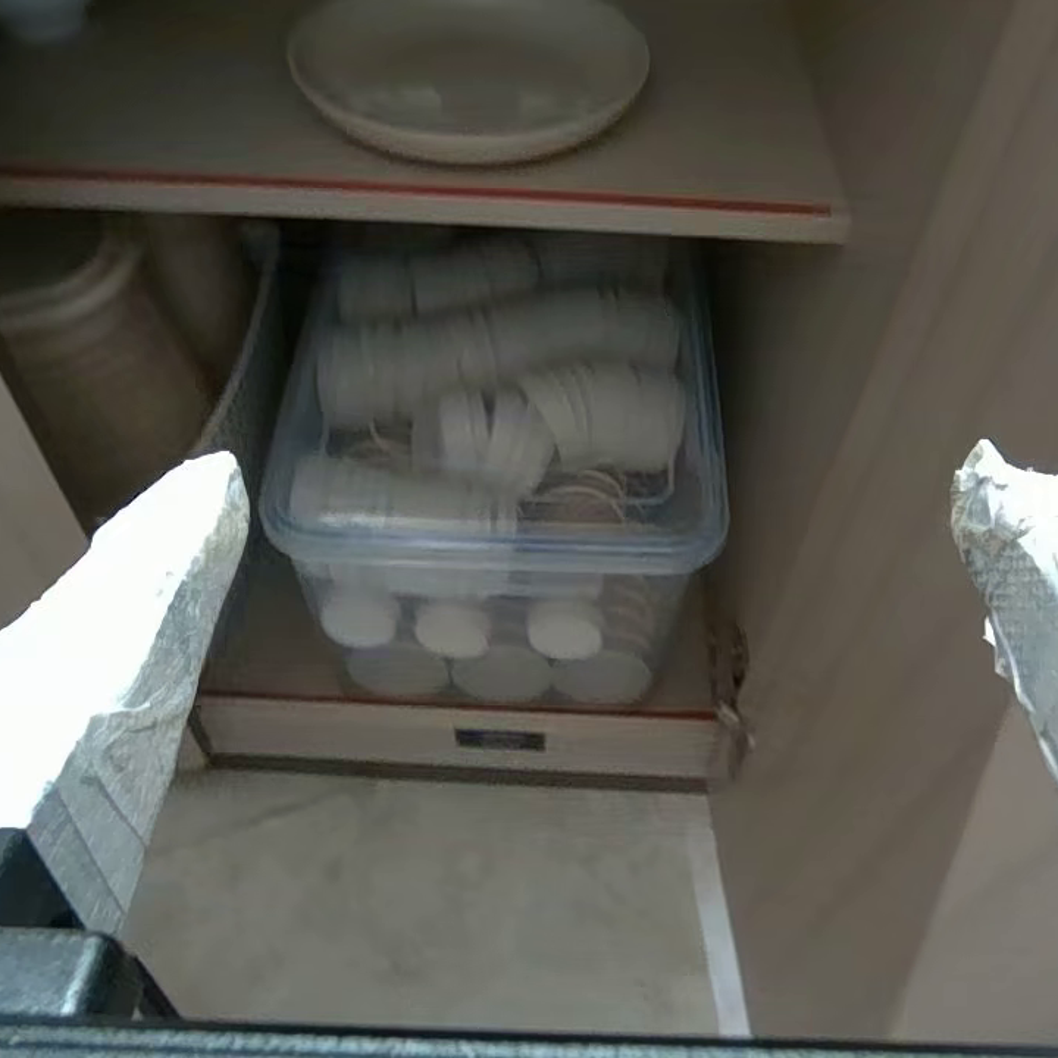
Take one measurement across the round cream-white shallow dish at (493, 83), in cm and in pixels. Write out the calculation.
True size ~ 19.7 cm
Endpoints: (296, 83), (645, 83)
Size in the image = 645 - 296 = 349 px
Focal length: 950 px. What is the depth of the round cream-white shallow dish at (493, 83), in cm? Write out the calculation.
Distance from the camera = focal length * true size / size in the image = 950 * 19.7 / 349 = 53.6 cm
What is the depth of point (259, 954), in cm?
73.1
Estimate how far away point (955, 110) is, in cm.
35.4
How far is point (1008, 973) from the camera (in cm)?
33.7
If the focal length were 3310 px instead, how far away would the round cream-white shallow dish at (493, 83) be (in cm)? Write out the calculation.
Distance from the camera = focal length * true size / size in the image = 3310 * 19.7 / 349 = 186.8 cm
